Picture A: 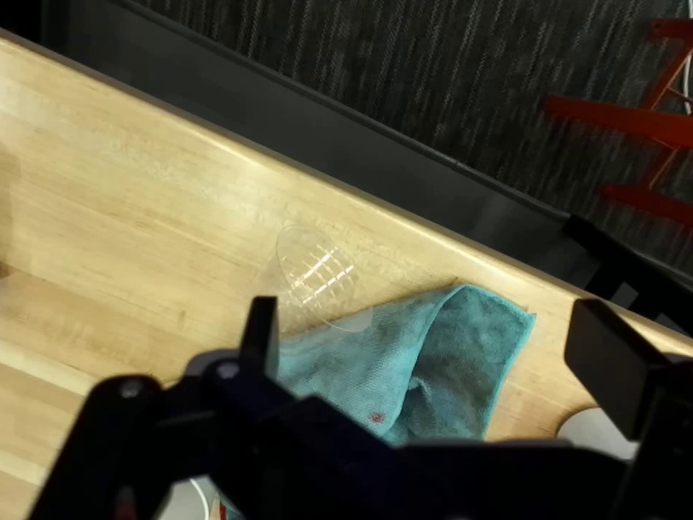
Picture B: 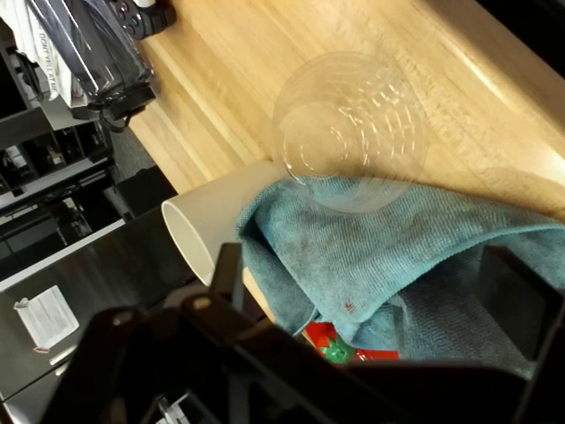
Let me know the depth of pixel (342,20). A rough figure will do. 28 cm.
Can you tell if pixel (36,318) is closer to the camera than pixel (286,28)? No
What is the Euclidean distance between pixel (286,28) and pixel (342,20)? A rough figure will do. 6 cm
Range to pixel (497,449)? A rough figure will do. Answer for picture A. About 10 cm from the camera.
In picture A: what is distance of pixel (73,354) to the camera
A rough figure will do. Around 49 cm.
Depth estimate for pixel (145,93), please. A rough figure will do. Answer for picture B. Roughly 59 cm.
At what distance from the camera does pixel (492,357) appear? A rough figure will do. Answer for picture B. Pixel (492,357) sits about 26 cm away.
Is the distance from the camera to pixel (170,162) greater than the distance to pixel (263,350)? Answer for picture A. Yes
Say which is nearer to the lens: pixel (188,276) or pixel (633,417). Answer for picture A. Pixel (633,417) is nearer.
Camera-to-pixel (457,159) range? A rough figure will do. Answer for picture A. Approximately 134 cm.
